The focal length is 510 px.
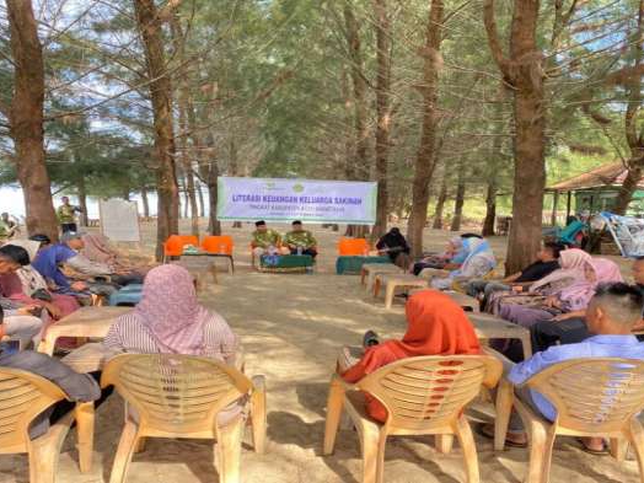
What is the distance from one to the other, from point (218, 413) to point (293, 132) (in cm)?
1368

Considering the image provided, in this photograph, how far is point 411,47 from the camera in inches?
289

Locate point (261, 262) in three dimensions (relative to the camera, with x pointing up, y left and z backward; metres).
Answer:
(-0.40, 1.19, -9.82)

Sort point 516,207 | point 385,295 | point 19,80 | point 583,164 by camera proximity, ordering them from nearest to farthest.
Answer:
point 19,80
point 516,207
point 385,295
point 583,164

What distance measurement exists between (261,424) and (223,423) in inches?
20.9

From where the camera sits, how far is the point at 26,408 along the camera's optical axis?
1957mm

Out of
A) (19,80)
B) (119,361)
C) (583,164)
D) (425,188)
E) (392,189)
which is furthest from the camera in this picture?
(583,164)

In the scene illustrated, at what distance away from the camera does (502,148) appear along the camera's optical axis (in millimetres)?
17502

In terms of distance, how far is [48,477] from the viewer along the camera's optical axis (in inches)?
80.7

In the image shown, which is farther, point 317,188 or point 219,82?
point 317,188

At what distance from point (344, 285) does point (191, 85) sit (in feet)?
13.6

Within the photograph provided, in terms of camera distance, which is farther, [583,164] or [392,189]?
[583,164]

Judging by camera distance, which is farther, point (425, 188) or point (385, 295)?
point (425, 188)

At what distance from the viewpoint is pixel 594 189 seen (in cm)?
1959

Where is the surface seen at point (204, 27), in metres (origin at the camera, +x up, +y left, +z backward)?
(3.18, 1.74, -7.47)

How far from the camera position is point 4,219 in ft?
56.2

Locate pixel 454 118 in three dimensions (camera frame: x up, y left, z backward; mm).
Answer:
(2179, -2335, -9084)

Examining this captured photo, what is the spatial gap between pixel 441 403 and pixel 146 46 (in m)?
6.43

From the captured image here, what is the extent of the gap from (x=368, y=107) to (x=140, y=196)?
27.7 meters

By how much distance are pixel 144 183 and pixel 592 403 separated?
24.4 meters

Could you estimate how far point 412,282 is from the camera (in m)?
6.45

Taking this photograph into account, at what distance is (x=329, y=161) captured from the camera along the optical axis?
1708cm

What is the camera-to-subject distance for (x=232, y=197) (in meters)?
10.2
